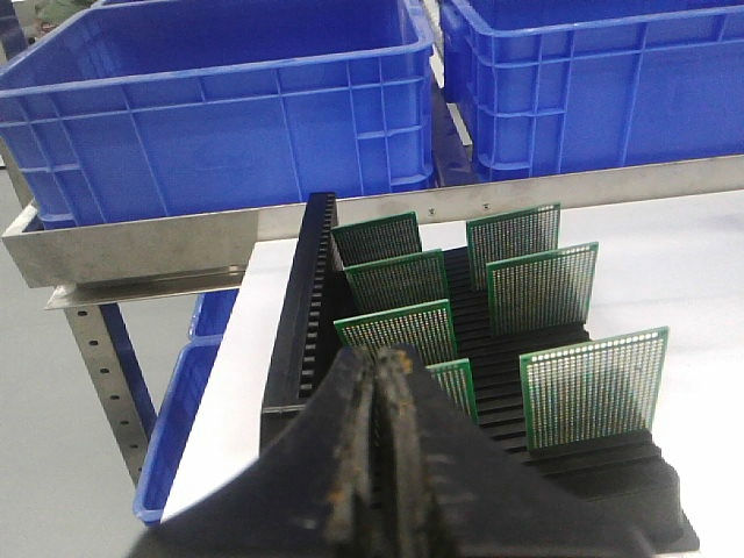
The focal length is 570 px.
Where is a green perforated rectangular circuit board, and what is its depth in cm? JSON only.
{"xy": [500, 237], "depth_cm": 38.1}
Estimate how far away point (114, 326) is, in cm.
79.1
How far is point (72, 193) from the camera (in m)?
0.575
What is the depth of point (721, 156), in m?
0.581
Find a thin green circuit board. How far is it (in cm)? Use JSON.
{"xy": [589, 390], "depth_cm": 26.0}
